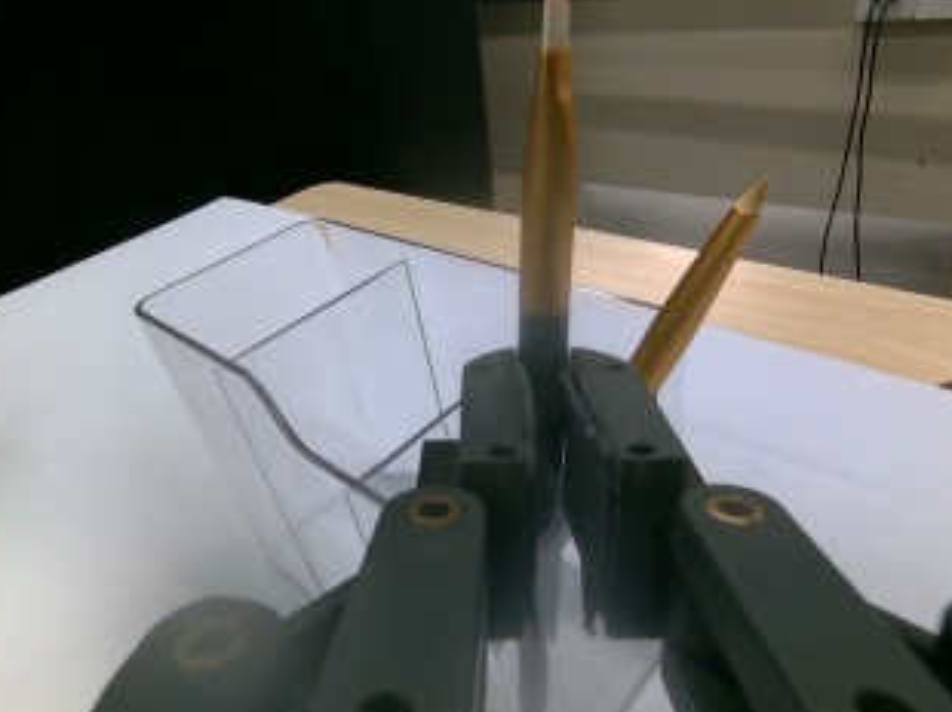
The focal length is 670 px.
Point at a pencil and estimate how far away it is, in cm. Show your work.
Position in the image: (686, 308)
Endpoints: (643, 374), (766, 190)
Size in pixels = sqrt((766 - 643)^2 + (374 - 190)^2) = 221 px
Actual size ≈ 3.4 cm
Distance from the camera = focal length * actual size / size in pixels = 670 * 3.4 / 221 = 10.3 cm
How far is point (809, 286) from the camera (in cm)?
35.1
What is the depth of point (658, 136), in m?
1.416
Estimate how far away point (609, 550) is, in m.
0.077
